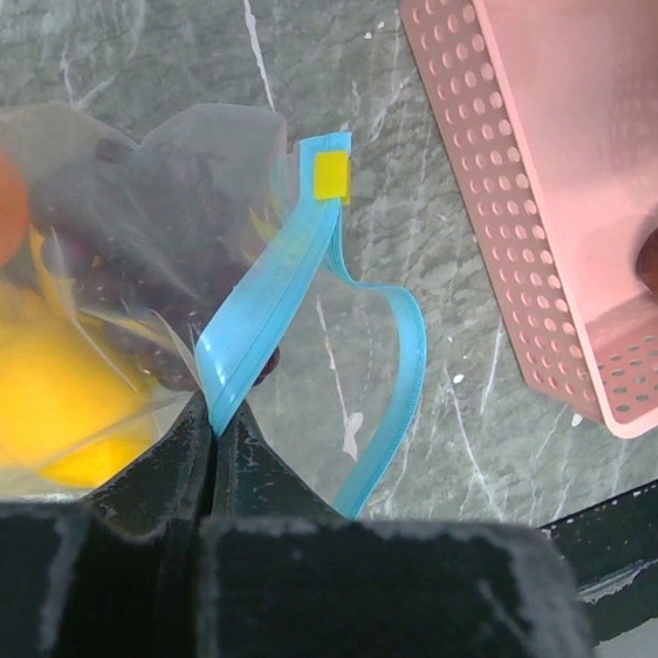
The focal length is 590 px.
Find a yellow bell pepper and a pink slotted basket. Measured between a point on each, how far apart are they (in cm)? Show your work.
Yellow bell pepper: pixel (17, 394), depth ≈ 23.3 cm
Pink slotted basket: pixel (627, 108), depth ≈ 39.8 cm
Offset in the image plane ≈ 39.1 cm
Depth offset = 39.8 − 23.3 = 16.5 cm
Distance = √(offset in the image plane² + depth offset²) = √(39.1² + 16.5²) = 42.4 cm
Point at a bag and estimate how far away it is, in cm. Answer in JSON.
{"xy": [17, 218], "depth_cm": 28.8}
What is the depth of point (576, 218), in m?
0.40
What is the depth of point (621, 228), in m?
0.41
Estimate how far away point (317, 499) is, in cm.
8.2
